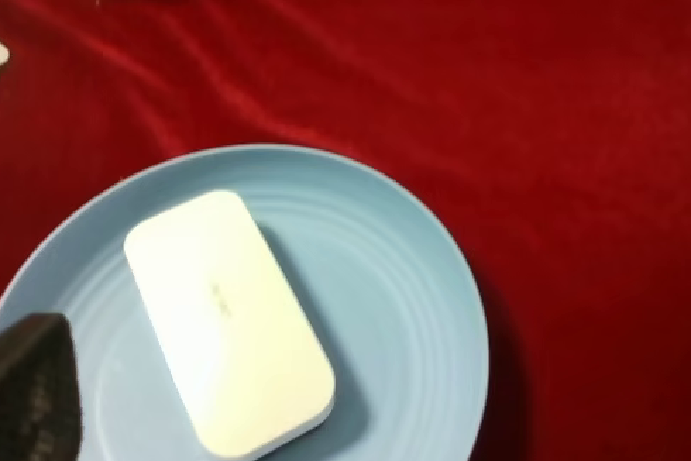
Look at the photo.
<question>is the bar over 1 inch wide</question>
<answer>Yep</answer>
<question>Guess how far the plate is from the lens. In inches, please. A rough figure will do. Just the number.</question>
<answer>16</answer>
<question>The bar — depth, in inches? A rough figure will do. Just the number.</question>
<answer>15</answer>
